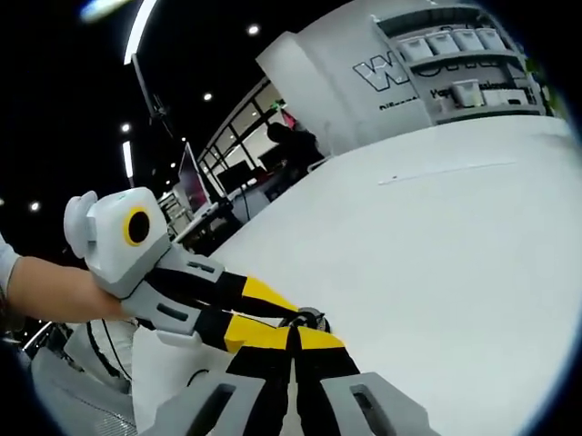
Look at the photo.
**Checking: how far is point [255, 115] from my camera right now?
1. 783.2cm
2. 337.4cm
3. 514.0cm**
2. 337.4cm

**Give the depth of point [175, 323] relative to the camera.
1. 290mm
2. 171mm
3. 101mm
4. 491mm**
3. 101mm

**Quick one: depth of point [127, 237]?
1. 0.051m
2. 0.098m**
2. 0.098m

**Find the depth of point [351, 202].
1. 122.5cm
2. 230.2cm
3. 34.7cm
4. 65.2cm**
3. 34.7cm

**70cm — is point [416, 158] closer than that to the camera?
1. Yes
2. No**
1. Yes

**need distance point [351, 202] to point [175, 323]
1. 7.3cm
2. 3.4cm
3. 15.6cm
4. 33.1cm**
4. 33.1cm

